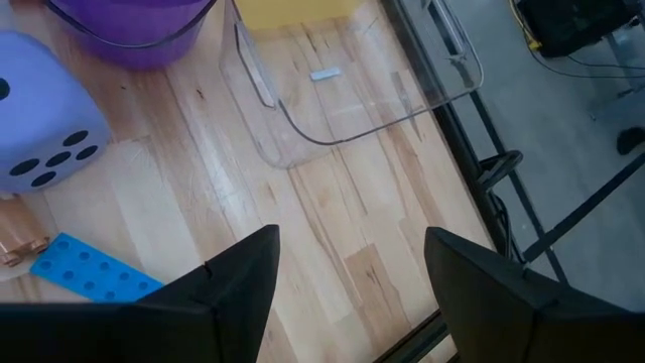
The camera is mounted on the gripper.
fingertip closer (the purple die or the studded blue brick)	purple die
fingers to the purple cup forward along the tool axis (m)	0.153
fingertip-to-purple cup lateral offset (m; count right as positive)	-0.139
